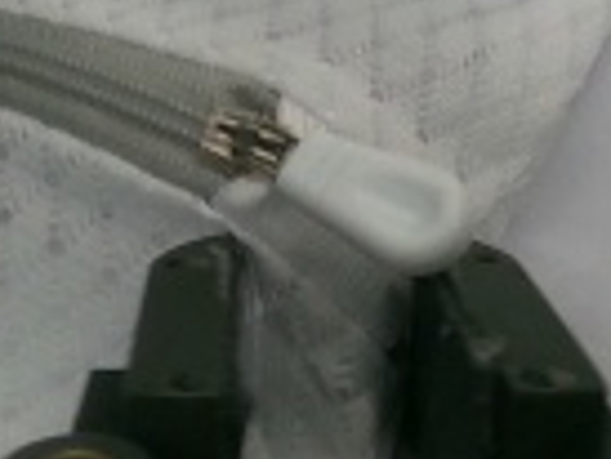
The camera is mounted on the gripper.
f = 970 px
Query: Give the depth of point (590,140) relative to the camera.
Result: Somewhere near 131 millimetres.
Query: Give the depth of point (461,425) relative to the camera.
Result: Somewhere near 78 millimetres.
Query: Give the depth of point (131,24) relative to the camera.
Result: Somewhere near 112 millimetres.
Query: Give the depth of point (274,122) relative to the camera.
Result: Somewhere near 98 millimetres.
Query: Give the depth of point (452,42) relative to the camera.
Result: Somewhere near 114 millimetres.
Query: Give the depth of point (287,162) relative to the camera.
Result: Somewhere near 93 millimetres.
